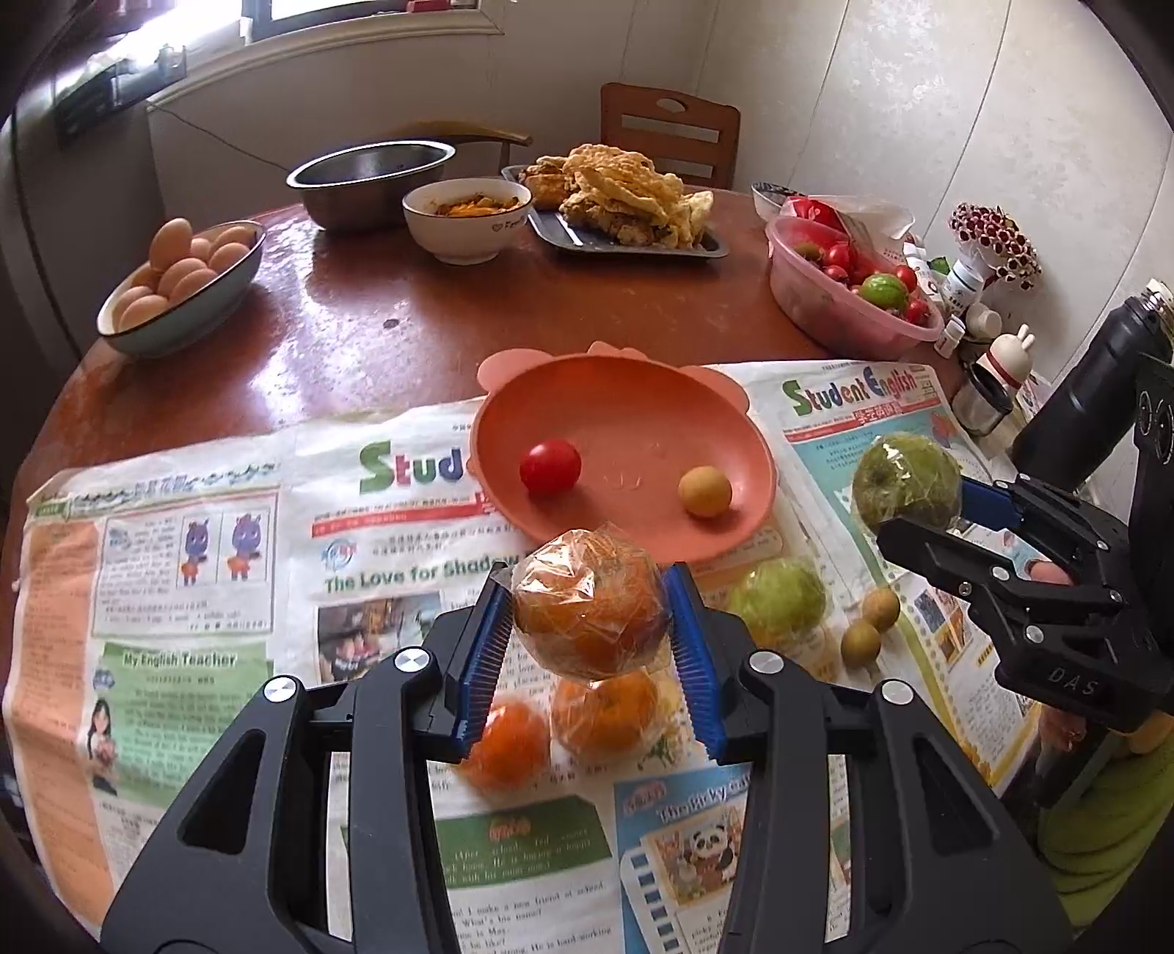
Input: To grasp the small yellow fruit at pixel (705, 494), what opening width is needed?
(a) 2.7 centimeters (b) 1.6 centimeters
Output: a
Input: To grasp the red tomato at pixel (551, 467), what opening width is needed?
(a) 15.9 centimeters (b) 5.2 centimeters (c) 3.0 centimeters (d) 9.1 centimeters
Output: c
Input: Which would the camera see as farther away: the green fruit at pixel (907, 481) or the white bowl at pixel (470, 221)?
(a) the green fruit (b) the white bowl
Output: b
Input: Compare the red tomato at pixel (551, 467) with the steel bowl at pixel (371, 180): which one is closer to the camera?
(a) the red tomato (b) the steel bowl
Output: a
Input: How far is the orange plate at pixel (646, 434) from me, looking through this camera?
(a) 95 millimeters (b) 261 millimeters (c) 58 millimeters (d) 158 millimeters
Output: b
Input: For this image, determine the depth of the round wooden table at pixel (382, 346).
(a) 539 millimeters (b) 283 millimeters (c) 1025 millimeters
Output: b
